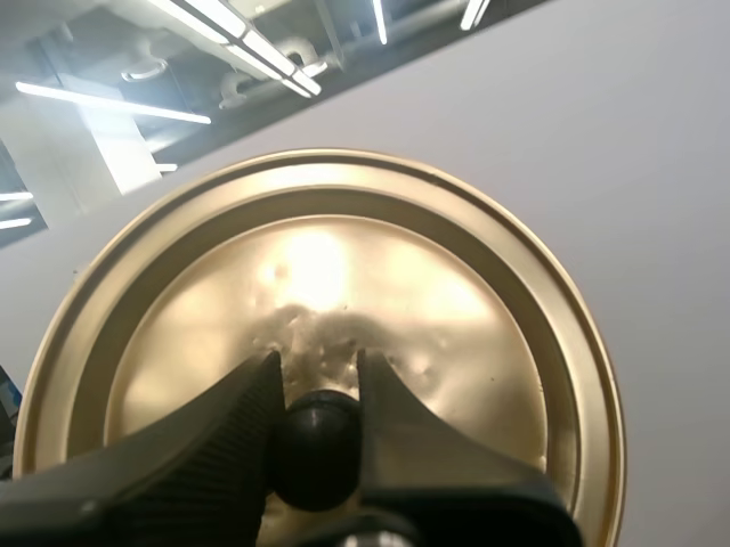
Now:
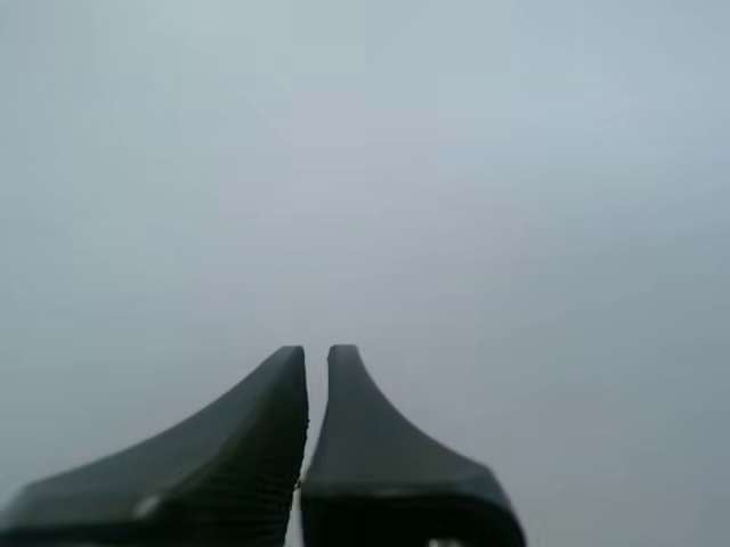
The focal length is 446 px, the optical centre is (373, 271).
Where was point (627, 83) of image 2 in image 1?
[592, 144]
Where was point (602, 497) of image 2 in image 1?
[630, 446]
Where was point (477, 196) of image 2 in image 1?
hidden
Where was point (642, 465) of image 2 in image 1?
[655, 419]
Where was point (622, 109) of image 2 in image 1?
[592, 166]
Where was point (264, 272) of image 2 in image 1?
hidden
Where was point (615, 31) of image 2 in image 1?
[574, 104]
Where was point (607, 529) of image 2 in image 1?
[637, 465]
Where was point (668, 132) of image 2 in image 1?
[632, 175]
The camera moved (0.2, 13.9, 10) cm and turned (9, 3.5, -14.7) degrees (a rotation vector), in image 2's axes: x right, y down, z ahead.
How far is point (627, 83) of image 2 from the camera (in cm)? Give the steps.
Match in image 1: (592, 144)
Lens distortion: small
Without the rotation = (592, 144) rotated by (-9, -3.5, 14.7) degrees = (570, 272)
Shift in y = 272 − 83 = 189 px
Pixels from centre = 272 − 271 = 1 px
Depth = (focal length × move down − pixels from centre × move ahead) / shift = (446 × 13.9 − 1 × 10) / 189 = (6199.4 − 10) / 189 = 6189.4 / 189 = 32.7 cm
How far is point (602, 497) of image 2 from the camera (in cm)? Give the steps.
Match in image 1: (630, 446)
Lens distortion: small
Without the rotation = (630, 446) rotated by (-9, -3.5, 14.7) degrees = (552, 587)
Shift in y = 587 − 497 = 90 px
Pixels from centre = 587 − 271 = 316 px
Depth = (focal length × move down − pixels from centre × move ahead) / shift = (446 × 13.9 − 316 × 10) / 90 = (6199.4 − 3160) / 90 = 3039.4 / 90 = 33.8 cm
